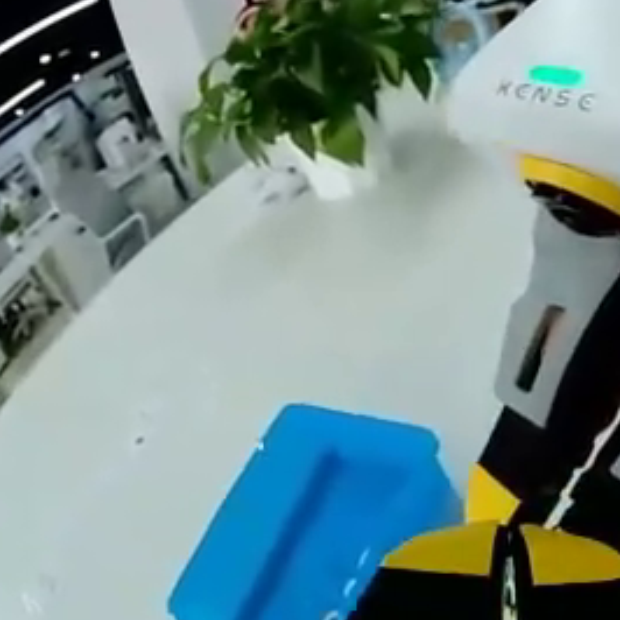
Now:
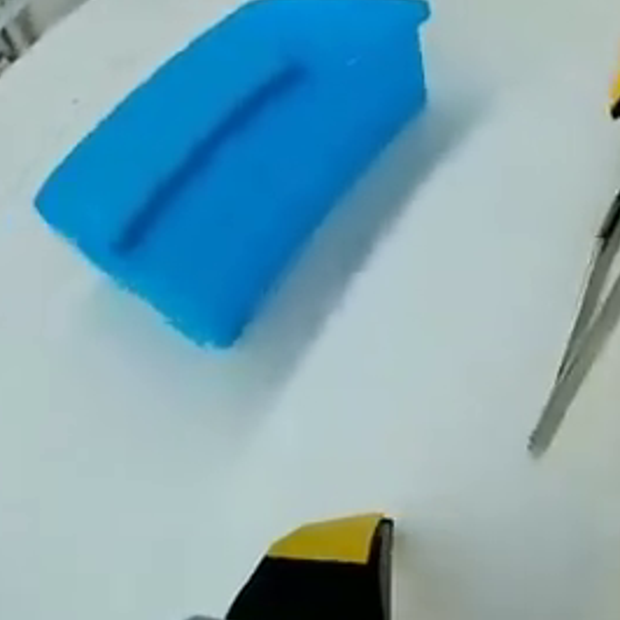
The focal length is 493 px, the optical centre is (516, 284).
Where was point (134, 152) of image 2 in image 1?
[234, 555]
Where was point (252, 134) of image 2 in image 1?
[323, 523]
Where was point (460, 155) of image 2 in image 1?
hidden
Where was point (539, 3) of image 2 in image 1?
hidden
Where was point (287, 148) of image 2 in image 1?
[357, 540]
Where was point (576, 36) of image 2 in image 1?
hidden
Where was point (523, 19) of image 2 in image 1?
hidden
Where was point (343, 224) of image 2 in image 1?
hidden
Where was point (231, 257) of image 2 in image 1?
out of view
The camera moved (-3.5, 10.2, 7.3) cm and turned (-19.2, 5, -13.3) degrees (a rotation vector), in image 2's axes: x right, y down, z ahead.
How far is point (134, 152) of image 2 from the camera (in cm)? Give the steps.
Same point in image 1: (234, 555)
Lens distortion: too large to triangulate
Depth by eye ~ 17.8 cm
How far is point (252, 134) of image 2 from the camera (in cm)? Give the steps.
Same point in image 1: (323, 523)
Lens distortion: too large to triangulate
Depth by eye ~ 22.2 cm
